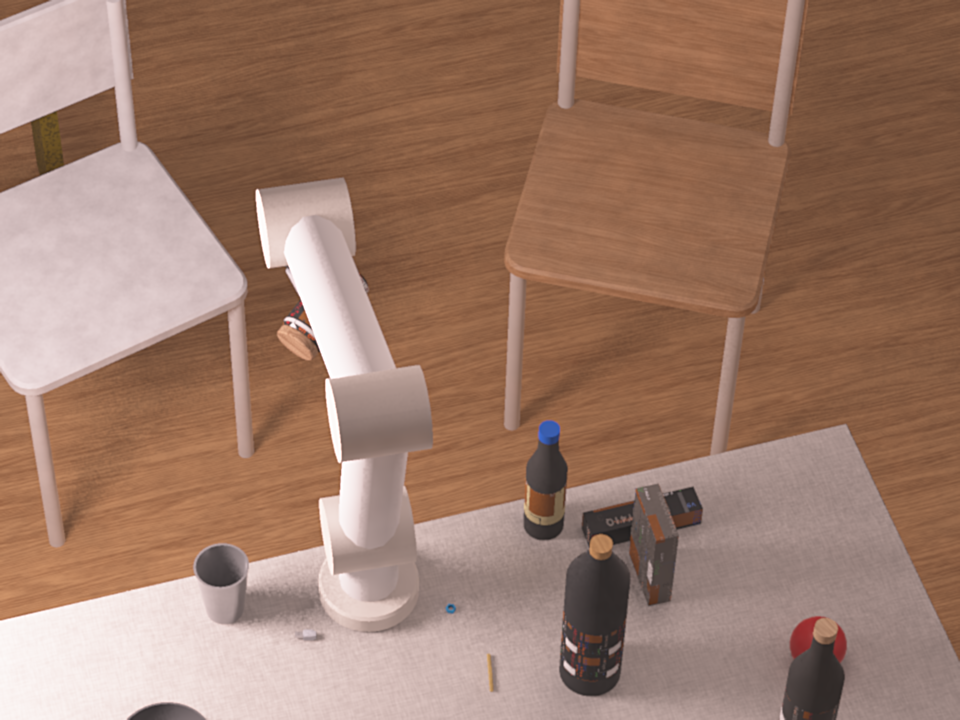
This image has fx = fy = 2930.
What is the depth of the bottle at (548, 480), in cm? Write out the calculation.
Physical size: about 5.9 cm
Edge pixels: (525, 479), (566, 481)
Size in pixels = sqrt((566 - 525)^2 + (481 - 479)^2) = 41 px
Distance from the camera = focal length * physical size / size in pixels = 2930 * 5.9 / 41 = 421.6 cm
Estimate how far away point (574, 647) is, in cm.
405.0
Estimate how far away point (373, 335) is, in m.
3.80
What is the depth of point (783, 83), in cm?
504.2
